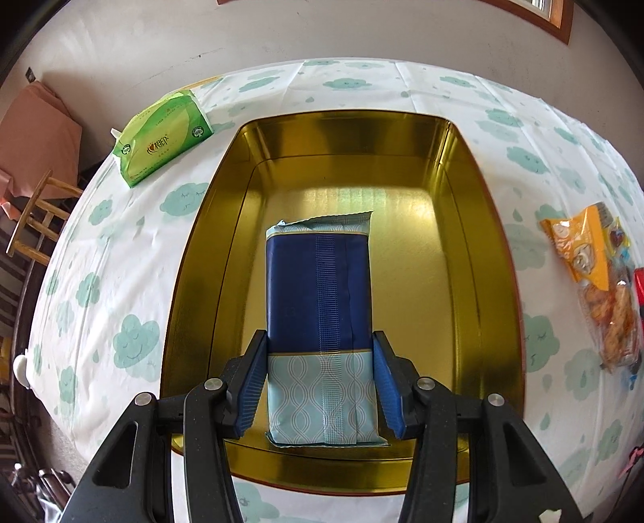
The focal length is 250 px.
Camera distance of the spot at pixel column 120, row 239 in cm? Roughly is fine. Number only.
=> 21
Camera distance of the spot at pixel column 217, row 120 in cm? Roughly is fine. Number only.
=> 28
Camera distance of the spot at pixel column 430, row 270 in cm? Roughly is fine. Number only.
=> 16
Camera distance of the spot at pixel column 296, row 239 in cm? Roughly is fine. Number only.
=> 12
Camera distance of the spot at pixel column 310, row 141 in cm? Roughly is fine. Number only.
=> 19
Camera distance of the spot at pixel column 443, row 247 in cm? Roughly is fine. Number only.
=> 16
